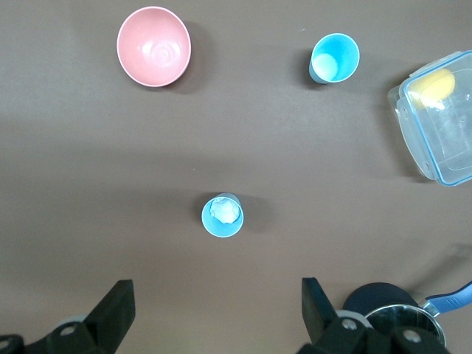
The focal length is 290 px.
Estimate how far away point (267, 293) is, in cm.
62.3
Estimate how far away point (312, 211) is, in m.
0.59
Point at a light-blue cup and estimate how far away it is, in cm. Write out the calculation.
Location: (335, 55)
Edges: (334, 33), (334, 82)
Size in pixels = 82 - 33 = 49 px
True size ≈ 8.5 cm
Distance = focal length · true size / size in pixels = 290 · 8.5 / 49 = 50.3 cm
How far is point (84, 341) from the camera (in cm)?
9.6
